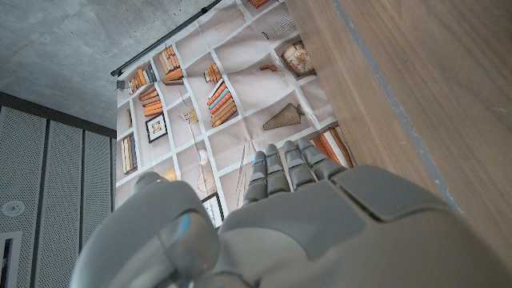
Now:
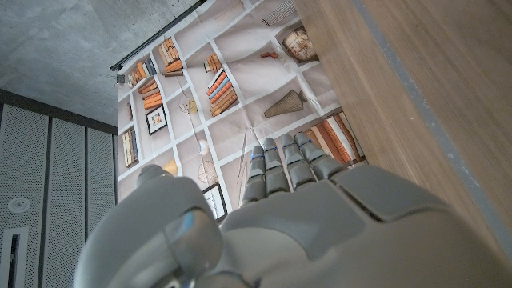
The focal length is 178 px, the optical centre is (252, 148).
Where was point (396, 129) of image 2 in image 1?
[388, 149]
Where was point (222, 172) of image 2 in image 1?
[221, 182]
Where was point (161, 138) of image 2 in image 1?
[161, 146]
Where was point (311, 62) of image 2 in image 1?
[309, 77]
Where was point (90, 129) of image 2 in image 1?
[87, 132]
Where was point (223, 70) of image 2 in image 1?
[223, 80]
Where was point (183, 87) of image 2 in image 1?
[184, 96]
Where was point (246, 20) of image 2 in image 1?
[246, 32]
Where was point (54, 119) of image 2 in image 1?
[52, 122]
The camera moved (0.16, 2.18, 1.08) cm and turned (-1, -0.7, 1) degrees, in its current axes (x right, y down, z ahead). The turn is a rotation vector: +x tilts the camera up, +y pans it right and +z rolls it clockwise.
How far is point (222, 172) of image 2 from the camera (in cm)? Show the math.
In image 1: (221, 182)
Lens distortion: small
Corrected for the turn = (221, 182) rotated by (1, 0.7, -1) degrees = (224, 179)
Disparity in y = 179 - 172 = 7 px, too small to triangulate
Estimated depth ≈ 56.5 cm
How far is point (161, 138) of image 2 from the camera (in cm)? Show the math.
In image 1: (161, 146)
Lens distortion: small
Corrected for the turn = (161, 146) rotated by (1, 0.7, -1) degrees = (164, 144)
Disparity in y = 144 - 138 = 6 px, too small to triangulate
Estimated depth ≈ 69.6 cm
